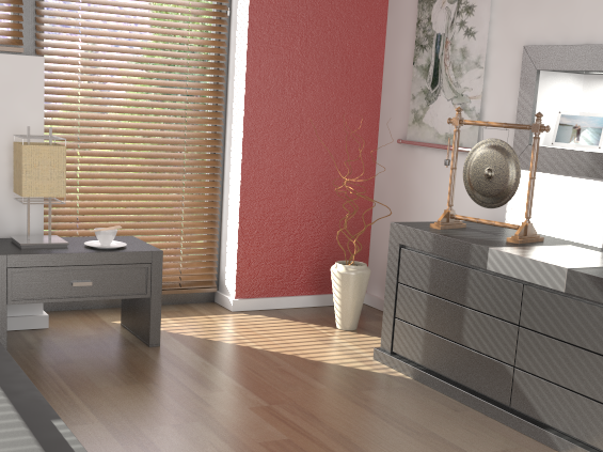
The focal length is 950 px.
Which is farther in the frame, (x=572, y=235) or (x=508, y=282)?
(x=572, y=235)

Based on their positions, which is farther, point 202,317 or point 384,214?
point 384,214

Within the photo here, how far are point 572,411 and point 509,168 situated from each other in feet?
3.44

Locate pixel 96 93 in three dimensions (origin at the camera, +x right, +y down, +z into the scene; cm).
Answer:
(-97, -62, 455)

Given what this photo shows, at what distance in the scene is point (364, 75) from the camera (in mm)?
5019

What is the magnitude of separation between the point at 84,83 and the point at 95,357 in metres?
1.38

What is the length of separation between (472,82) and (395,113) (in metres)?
0.66

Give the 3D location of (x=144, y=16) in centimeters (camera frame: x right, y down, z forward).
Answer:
(-75, -99, 459)

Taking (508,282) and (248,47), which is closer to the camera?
(508,282)

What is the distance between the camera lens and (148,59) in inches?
183

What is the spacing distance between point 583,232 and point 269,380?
1.39m

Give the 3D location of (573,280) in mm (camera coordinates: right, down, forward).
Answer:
(888, 178, 3083)

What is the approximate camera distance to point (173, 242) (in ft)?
16.1

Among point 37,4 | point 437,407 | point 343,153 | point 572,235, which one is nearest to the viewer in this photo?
point 437,407

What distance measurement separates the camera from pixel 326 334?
14.7 feet

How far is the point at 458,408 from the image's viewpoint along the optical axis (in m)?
3.50

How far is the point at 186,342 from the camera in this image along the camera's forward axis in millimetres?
4191

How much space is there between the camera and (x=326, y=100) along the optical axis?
4934 mm

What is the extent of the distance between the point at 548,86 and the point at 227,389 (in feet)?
6.11

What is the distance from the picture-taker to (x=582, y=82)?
415 cm

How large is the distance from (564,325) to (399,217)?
1.89m

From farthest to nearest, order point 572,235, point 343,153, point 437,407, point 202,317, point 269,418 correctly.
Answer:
point 343,153 → point 202,317 → point 572,235 → point 437,407 → point 269,418

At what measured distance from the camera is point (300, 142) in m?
4.90
